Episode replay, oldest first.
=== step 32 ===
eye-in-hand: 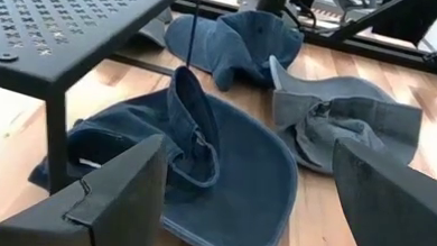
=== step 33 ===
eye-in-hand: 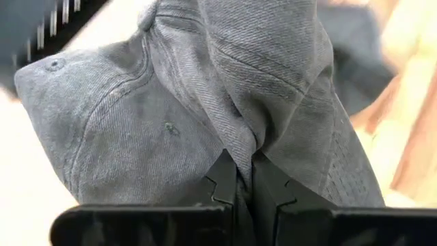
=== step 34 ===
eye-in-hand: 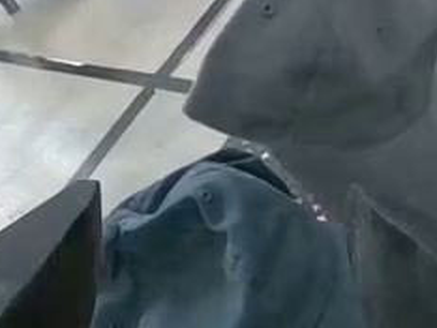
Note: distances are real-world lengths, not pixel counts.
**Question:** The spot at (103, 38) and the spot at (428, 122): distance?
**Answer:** approx. 2545 millimeters

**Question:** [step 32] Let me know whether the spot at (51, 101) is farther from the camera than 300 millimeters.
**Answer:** no

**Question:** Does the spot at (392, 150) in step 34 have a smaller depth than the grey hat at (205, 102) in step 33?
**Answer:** no

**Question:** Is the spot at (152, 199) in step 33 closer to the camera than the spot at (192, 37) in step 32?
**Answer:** yes

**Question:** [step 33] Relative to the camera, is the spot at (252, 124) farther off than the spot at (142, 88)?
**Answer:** no

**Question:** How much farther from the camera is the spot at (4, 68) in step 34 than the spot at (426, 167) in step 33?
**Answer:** 2628 millimeters

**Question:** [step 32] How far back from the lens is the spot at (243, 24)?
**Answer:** approx. 572 millimeters

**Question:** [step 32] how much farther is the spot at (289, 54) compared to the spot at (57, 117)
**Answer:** approx. 391 millimeters

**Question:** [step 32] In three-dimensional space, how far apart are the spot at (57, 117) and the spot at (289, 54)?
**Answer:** approx. 450 millimeters

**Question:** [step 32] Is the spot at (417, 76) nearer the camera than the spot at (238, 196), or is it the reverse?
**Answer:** the spot at (238, 196)

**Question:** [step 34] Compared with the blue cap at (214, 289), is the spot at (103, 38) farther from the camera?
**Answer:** yes

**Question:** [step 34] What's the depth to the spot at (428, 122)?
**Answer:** approx. 372 millimeters

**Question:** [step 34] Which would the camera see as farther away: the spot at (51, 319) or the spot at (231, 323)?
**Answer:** the spot at (231, 323)

